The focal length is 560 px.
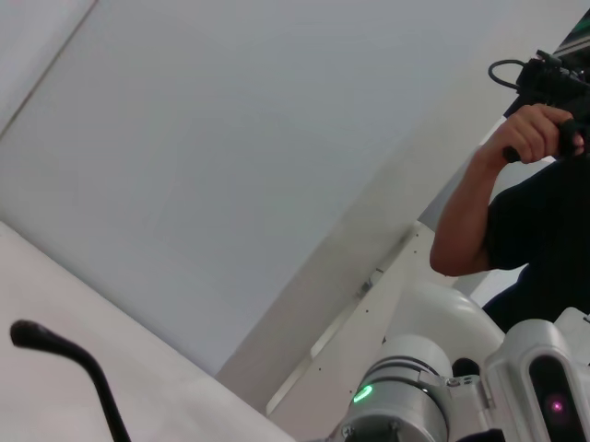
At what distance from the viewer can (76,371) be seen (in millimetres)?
542

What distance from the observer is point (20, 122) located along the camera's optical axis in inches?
26.59

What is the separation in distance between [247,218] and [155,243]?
118mm

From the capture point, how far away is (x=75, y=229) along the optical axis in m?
0.693

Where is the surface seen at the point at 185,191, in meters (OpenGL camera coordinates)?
(-0.127, 0.040, -0.693)

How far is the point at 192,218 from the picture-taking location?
0.697m

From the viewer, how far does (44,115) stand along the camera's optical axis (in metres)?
0.677

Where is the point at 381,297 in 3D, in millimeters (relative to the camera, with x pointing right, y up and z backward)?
(241, -194, -1463)

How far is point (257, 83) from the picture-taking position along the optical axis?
68.1 cm

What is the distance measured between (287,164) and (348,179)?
7.9cm

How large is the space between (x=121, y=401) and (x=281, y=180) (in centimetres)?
31.1

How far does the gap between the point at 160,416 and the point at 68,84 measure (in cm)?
39.9

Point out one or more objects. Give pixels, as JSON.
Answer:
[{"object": "person", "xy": [535, 212]}, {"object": "handheld controller", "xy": [544, 83]}]

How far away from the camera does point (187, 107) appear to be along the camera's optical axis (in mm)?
682

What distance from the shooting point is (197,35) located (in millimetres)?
673
